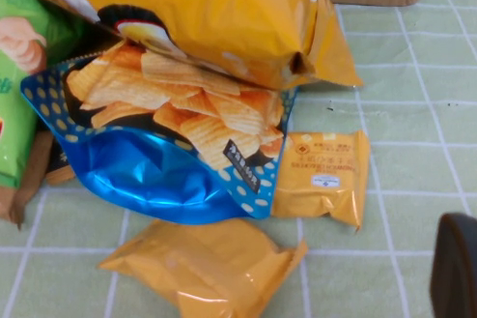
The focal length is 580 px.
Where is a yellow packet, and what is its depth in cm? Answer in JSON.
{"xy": [222, 270], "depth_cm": 26.9}
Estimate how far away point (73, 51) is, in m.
0.38
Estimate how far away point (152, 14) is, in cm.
27.5
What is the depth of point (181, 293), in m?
0.26
